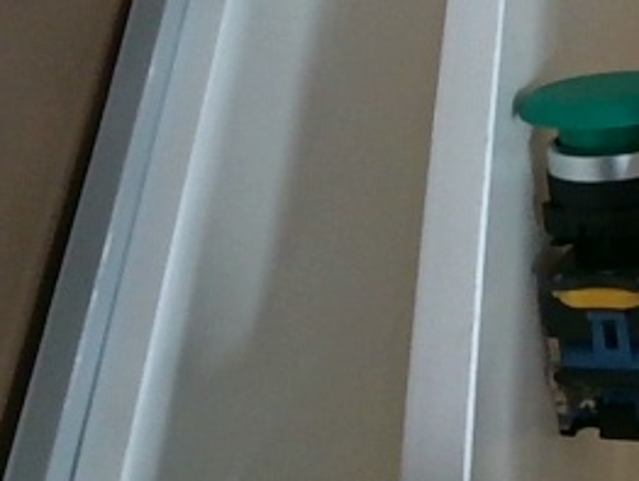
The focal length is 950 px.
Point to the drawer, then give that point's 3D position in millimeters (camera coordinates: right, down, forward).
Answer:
(471, 225), at (27, -3, 163)

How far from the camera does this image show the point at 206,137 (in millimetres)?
200

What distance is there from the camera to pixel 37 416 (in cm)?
18.6

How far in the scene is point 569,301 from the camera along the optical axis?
0.188 meters

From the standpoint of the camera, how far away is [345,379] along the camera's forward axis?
245mm

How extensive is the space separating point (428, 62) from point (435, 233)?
0.469 ft

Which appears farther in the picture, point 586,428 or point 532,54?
point 586,428

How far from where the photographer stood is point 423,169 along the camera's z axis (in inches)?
11.40

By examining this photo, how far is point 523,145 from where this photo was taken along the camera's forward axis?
7.28 inches

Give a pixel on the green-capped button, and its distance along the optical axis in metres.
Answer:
(610, 250), 0.188 metres

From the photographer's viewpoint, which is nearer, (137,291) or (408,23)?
(137,291)

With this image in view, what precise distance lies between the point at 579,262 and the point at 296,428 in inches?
3.10

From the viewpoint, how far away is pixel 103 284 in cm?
19.0

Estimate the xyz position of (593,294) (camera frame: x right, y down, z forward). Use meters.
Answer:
(0.055, 0.011, 0.185)

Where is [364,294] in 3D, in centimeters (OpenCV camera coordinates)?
(1.3, 1.4, 25.6)

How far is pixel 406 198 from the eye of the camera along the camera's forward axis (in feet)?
0.916

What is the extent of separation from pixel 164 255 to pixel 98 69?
0.048m

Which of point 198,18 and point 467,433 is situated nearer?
point 467,433

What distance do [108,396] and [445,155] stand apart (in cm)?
7.6
